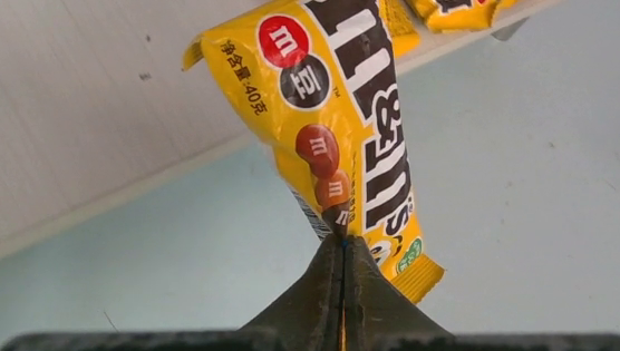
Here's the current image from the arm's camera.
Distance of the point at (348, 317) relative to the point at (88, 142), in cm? Close to 15.5 cm.
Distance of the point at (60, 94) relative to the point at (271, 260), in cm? Close to 12.9 cm.
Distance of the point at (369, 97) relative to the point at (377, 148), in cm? Close to 1.5 cm.
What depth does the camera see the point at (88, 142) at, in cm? About 20.2 cm.
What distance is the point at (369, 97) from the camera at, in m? 0.127 m, roughly.
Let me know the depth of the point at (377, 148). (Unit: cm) Depth: 13.3 cm.
